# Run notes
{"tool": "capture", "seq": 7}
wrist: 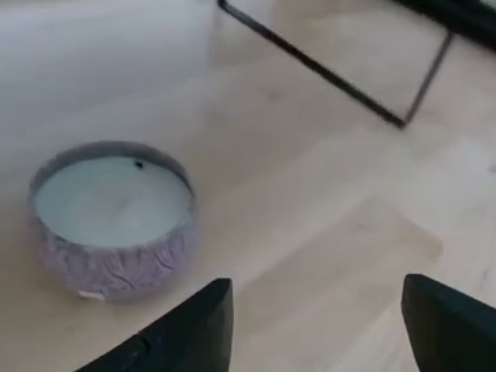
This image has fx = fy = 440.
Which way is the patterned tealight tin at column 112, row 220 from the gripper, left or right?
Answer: left
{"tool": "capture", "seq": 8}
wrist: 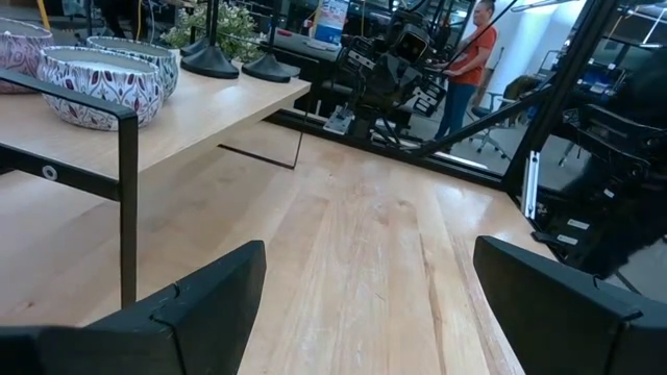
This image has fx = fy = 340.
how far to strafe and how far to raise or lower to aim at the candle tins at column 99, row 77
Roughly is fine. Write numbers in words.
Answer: fourteen centimetres to the left and five centimetres up
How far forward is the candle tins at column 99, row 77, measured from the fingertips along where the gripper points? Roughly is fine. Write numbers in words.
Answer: nine centimetres
